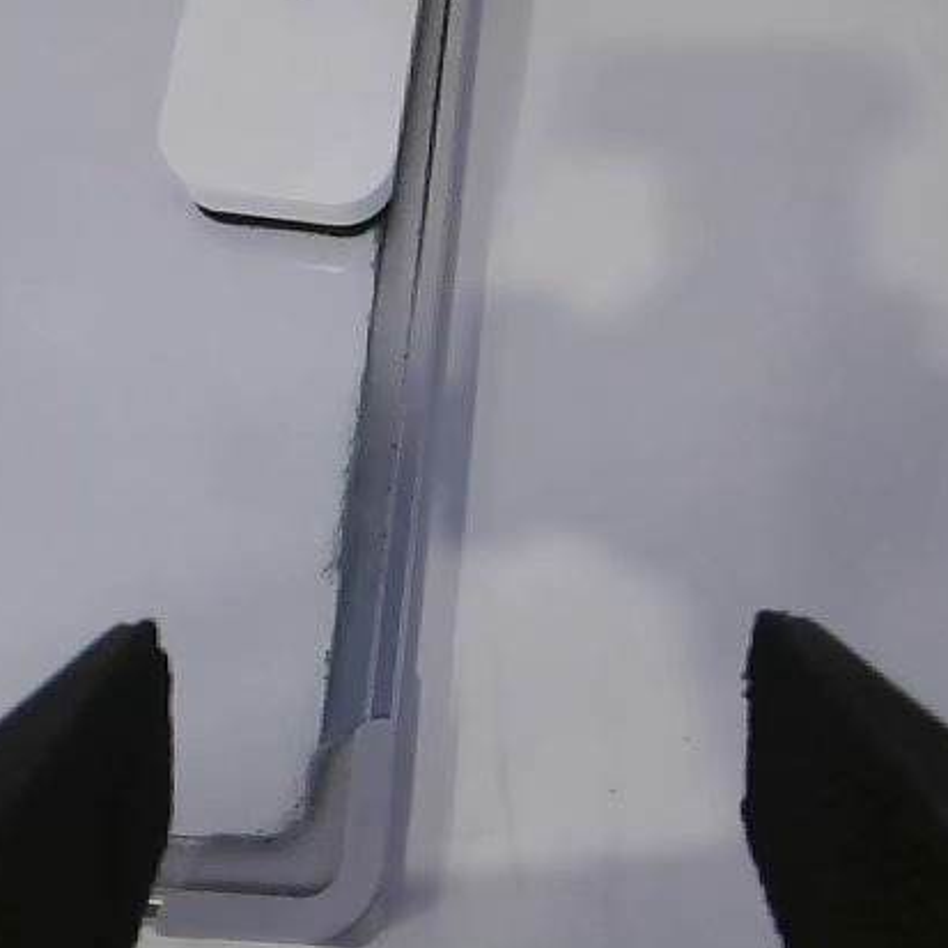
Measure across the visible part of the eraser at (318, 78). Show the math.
Real size ≈ 6.4 cm
Opposite edges: (172, 58), (404, 91)
Size in the image = √((404 − 172)² + (91 − 58)²) = 234 px
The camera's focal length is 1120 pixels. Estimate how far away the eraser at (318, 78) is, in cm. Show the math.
Distance = focal length × real size ÷ size in the image = 1120 × 6.4 ÷ 234 = 30.6 cm
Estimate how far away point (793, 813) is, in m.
0.107
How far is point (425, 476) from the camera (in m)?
0.295
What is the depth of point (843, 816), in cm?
9.6
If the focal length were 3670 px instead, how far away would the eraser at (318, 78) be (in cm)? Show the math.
Distance = focal length × real size ÷ size in the image = 3670 × 6.4 ÷ 234 = 100.4 cm
